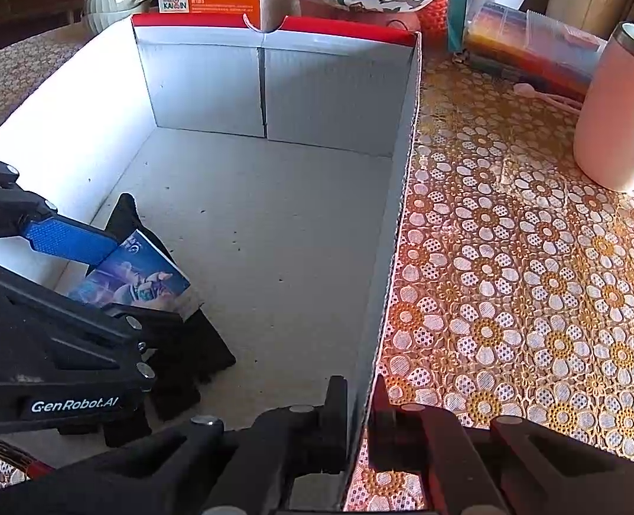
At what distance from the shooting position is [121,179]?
0.305 meters

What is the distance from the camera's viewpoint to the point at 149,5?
44.3cm

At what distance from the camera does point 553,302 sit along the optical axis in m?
0.248

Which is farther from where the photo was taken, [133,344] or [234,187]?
[234,187]

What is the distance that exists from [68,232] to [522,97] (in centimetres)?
41.0

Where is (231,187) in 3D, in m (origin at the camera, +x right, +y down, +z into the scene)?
(-0.059, -0.048, 0.297)

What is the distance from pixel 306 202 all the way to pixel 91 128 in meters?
0.155

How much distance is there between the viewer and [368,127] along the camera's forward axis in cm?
29.5

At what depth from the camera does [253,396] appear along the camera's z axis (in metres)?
0.212

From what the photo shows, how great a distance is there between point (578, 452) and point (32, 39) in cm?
76.2

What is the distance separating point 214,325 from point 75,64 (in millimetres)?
180

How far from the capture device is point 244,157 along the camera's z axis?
0.316 m

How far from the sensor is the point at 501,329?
238mm

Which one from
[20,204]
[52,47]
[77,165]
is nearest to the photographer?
[20,204]

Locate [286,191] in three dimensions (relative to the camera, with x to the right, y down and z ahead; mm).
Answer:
(-21, -44, 295)

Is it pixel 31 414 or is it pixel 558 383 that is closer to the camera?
pixel 31 414

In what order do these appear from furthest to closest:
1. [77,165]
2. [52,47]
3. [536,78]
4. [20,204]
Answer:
1. [52,47]
2. [536,78]
3. [77,165]
4. [20,204]

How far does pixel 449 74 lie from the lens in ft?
1.342

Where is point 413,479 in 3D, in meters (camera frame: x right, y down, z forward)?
(0.045, 0.106, 0.188)

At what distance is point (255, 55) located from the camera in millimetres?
264

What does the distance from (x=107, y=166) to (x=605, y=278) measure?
357 millimetres

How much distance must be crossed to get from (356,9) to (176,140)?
0.657 feet

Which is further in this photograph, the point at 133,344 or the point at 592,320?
the point at 592,320
